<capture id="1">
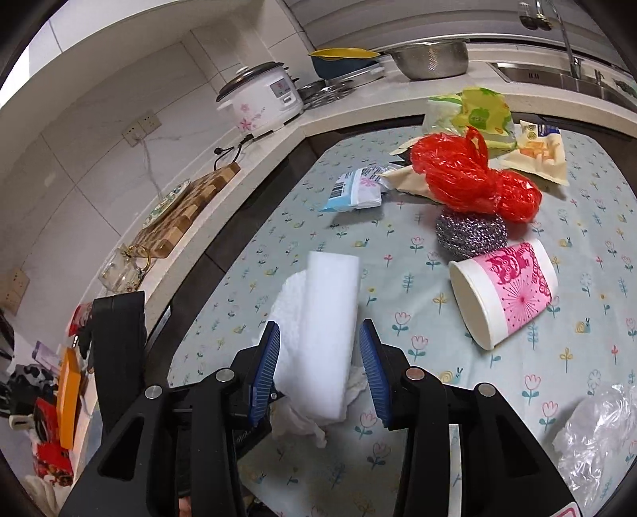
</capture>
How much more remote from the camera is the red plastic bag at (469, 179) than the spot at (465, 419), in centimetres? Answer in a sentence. The depth gap between the spot at (465, 419) and the farther red plastic bag at (469, 179) is 11.4 centimeters.
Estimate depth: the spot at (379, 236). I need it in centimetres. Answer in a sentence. The depth of the spot at (379, 236) is 30.1 centimeters.
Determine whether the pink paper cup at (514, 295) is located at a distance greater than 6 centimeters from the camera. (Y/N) Y
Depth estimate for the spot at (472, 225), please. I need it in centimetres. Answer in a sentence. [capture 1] The range from the camera to the spot at (472, 225) is 19.4 centimeters.
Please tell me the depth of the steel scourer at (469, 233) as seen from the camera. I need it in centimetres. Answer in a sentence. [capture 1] The steel scourer at (469, 233) lies at roughly 19.3 centimeters from the camera.
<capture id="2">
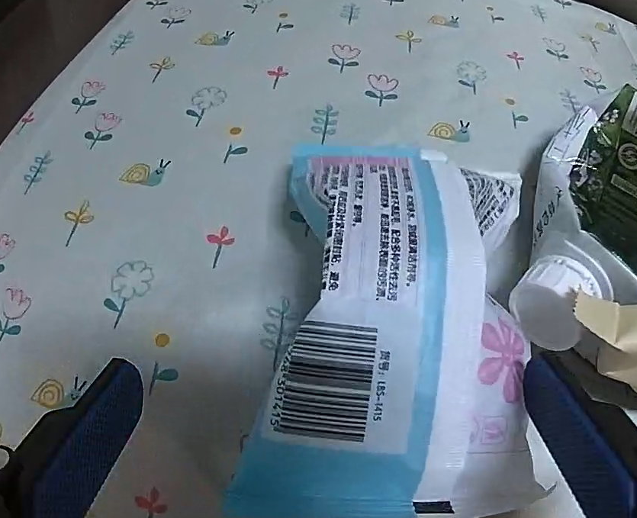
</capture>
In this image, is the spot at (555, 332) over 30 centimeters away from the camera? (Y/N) N
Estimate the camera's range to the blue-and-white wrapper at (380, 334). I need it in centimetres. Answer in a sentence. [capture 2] Relative to the camera, the blue-and-white wrapper at (380, 334) sits at a depth of 10.5 centimeters.
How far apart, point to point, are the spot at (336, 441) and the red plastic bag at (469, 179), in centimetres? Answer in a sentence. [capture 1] The red plastic bag at (469, 179) lies at a distance from the spot at (336, 441) of about 25.0 centimeters.
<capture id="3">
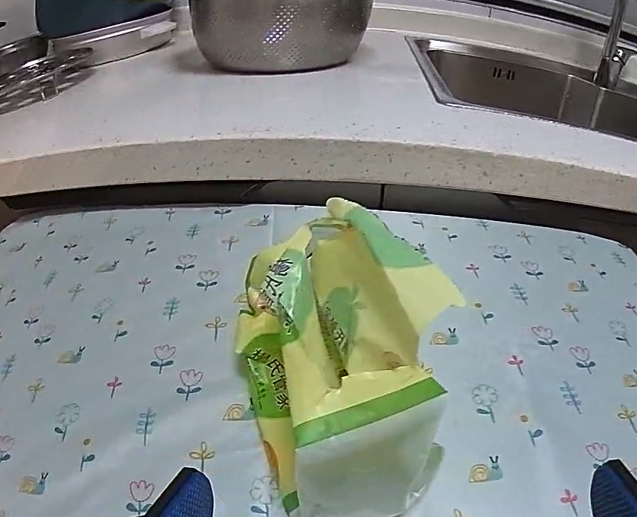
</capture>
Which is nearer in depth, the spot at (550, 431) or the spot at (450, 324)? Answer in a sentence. Measured from the camera, the closer of the spot at (550, 431) and the spot at (450, 324) is the spot at (550, 431).
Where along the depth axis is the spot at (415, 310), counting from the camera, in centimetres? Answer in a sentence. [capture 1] Relative to the camera, the spot at (415, 310) sits at a depth of 21.6 centimeters.
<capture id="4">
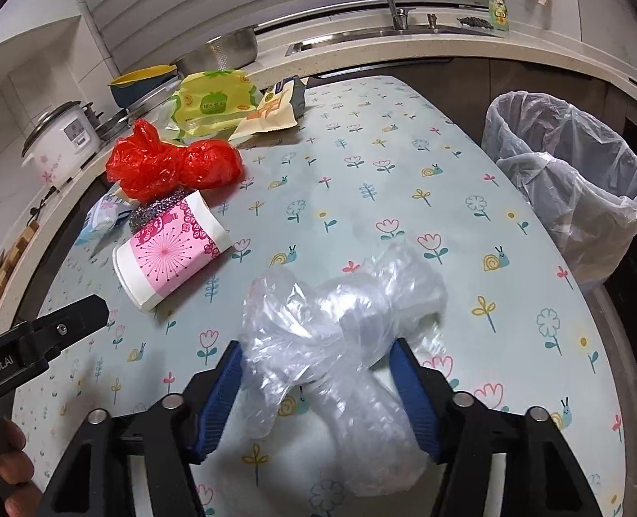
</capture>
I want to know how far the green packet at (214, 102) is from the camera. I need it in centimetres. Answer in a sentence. Looking through the camera, the green packet at (214, 102) is about 35.7 centimeters away.
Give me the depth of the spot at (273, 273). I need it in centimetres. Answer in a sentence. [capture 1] The spot at (273, 273) has a depth from the camera of 35.2 centimeters.
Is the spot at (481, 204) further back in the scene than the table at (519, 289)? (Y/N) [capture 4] Y
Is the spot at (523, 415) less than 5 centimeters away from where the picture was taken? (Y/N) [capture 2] N
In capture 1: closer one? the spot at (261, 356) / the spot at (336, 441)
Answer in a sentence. Looking at the spot at (261, 356) and the spot at (336, 441), the camera sits closer to the spot at (261, 356).
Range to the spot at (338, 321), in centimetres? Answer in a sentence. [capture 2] The spot at (338, 321) sits 10.7 centimeters from the camera.
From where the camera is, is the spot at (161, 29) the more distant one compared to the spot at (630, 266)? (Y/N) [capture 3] Y
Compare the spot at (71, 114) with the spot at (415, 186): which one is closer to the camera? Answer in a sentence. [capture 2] Between the spot at (71, 114) and the spot at (415, 186), the one that comes first in depth is the spot at (415, 186).
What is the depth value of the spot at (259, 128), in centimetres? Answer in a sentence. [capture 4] Looking through the camera, the spot at (259, 128) is about 31.5 centimeters away.
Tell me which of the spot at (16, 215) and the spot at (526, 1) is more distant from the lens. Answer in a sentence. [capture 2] Measured from the camera, the farther of the spot at (16, 215) and the spot at (526, 1) is the spot at (526, 1).
